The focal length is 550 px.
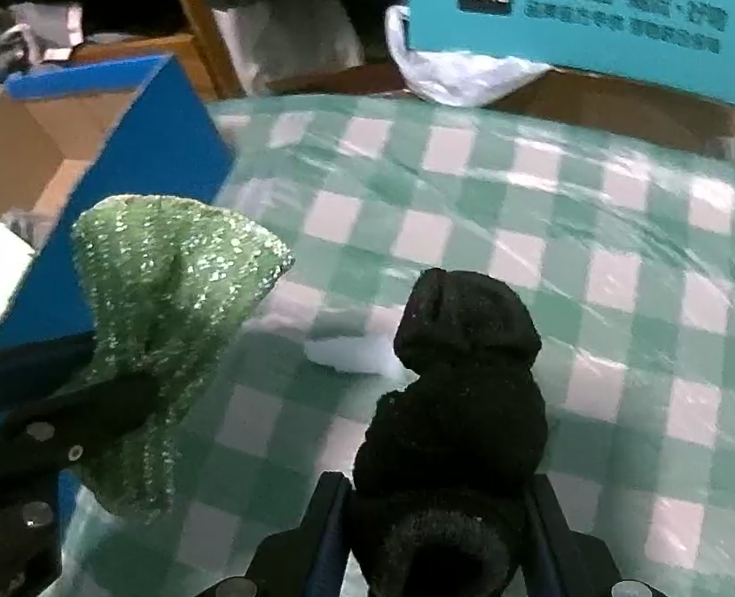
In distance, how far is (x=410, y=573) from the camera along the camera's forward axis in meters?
0.093

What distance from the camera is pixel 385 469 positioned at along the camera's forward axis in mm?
106

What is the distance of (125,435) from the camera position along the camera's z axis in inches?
6.23

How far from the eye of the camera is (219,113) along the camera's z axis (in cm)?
42.4

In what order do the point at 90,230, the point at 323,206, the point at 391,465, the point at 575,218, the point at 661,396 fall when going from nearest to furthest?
the point at 391,465
the point at 90,230
the point at 661,396
the point at 575,218
the point at 323,206

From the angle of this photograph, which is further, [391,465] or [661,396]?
[661,396]

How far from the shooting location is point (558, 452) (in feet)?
0.863

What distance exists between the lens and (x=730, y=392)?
0.837 ft

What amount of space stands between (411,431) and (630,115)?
518 mm

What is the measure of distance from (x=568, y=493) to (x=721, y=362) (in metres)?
0.120

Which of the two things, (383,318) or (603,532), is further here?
(383,318)

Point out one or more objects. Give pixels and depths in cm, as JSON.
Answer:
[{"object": "black rolled sock", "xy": [457, 420], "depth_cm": 10.4}]

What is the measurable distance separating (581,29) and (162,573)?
0.526m

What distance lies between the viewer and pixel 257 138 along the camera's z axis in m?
0.398

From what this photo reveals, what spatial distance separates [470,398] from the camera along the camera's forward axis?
0.107 metres

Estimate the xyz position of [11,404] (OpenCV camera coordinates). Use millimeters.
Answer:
(-108, 28, 137)

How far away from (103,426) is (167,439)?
3.1 cm

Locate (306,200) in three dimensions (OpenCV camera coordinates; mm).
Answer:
(-41, -64, 354)
